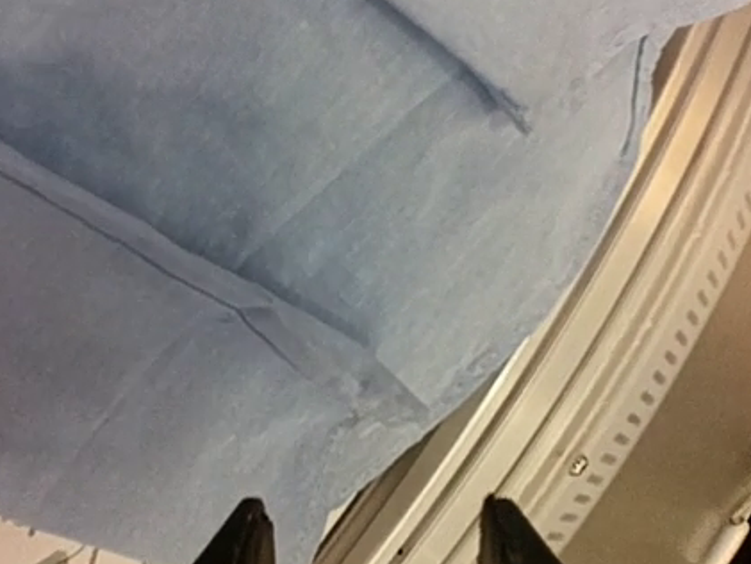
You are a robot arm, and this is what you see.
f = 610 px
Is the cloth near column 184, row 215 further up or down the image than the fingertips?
up
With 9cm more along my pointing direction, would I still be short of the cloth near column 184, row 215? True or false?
false
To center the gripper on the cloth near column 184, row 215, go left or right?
left
